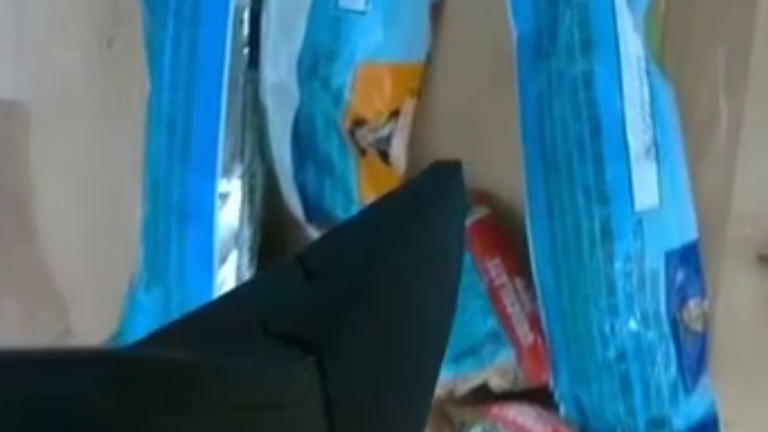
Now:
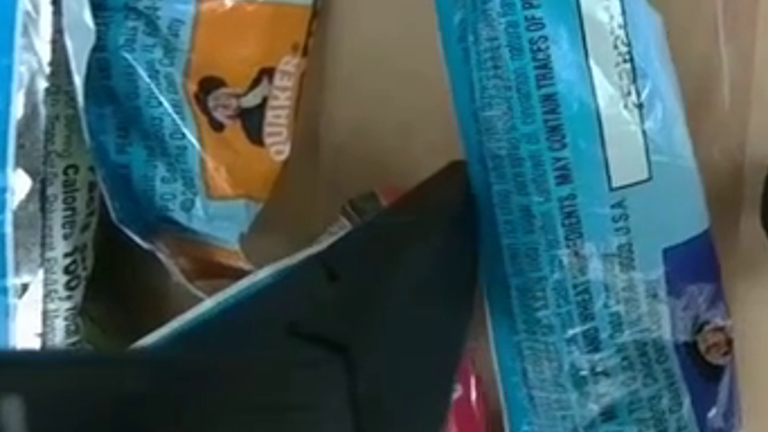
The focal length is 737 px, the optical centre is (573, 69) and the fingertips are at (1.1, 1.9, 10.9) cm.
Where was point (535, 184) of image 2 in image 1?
[584, 206]
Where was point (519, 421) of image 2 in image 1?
[559, 360]
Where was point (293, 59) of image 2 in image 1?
[411, 100]
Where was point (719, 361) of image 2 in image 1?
[696, 327]
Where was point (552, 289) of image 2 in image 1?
[590, 273]
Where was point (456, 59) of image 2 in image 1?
[530, 115]
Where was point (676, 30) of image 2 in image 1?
[685, 94]
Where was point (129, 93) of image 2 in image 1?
[310, 133]
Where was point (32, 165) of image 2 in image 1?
[232, 177]
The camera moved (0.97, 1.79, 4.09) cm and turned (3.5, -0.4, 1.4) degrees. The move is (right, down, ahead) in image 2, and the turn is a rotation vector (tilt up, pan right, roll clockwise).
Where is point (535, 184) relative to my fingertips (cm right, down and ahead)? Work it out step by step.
Same point in image 1: (584, 206)
Lens distortion: small
Corrected for the turn = (584, 206) rotated by (-3.5, 0.4, -1.4) degrees = (593, 253)
Parallax in y = 253 - 184 = 69 px
Pixels from centre = 253 - 69 = 184 px
Depth = (focal length · move down - pixels from centre · move ahead) / parallax = (737 · 1.79 - 184 · 4.09) / 69 = (1319.23 - 752.56) / 69 = 566.67 / 69 = 8.2 cm
Right of the camera = (x - centre x) · depth / focal length = (535 - 573) · 8.2 / 737 = -0.4 cm
Down from the camera = (y - centre y) · depth / focal length = (184 - 69) · 8.2 / 737 = 1.3 cm
From the fingertips = (right, down, depth) - fingertips = (-0.4, 1.3, 8.2) - (1.1, 1.9, 10.9) = (-1.5, -0.6, -2.7) cm
If I closed now, would that point be between the fingertips? maybe
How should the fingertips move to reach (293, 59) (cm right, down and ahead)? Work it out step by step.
Same point in image 1: (411, 100)
Lens distortion: small
Corrected for the turn = (411, 100) rotated by (-3.5, 0.4, -1.4) degrees = (417, 149)
Parallax in x = 417 - 293 = 124 px
Pixels from centre = 417 - 573 = -156 px
Depth = (focal length · move right - pixels from centre · move ahead) / parallax = (737 · 0.97 - (-156) · 4.09) / 124 = (714.89 - (-638.04)) / 124 = 1352.93 / 124 = 10.9 cm
Right of the camera = (x - centre x) · depth / focal length = (293 - 573) · 10.9 / 737 = -4.1 cm
Down from the camera = (y - centre y) · depth / focal length = (59 - 69) · 10.9 / 737 = -0.1 cm
From the fingertips = (right, down, depth) - fingertips = (-4.1, -0.1, 10.9) - (1.1, 1.9, 10.9) = (-5.2, -2.0, 0.0) cm
If I closed now, would that point be between the fingertips? no
